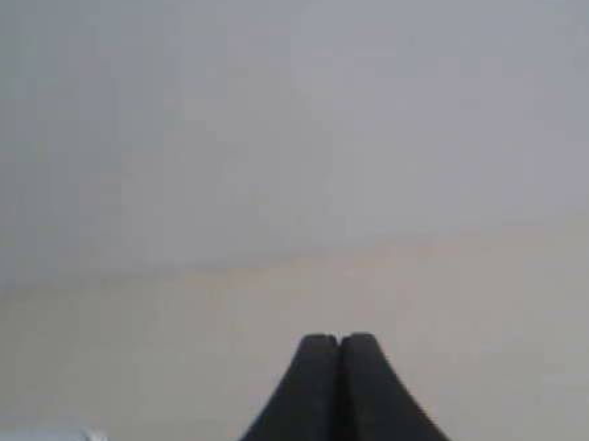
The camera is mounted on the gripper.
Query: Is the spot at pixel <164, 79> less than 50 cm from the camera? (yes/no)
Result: no
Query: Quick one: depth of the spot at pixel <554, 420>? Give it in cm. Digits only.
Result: 44.0
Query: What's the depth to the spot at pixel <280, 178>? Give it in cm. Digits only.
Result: 71.4
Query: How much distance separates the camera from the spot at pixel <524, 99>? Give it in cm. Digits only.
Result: 65.5
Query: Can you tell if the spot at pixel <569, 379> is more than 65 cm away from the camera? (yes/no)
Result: no
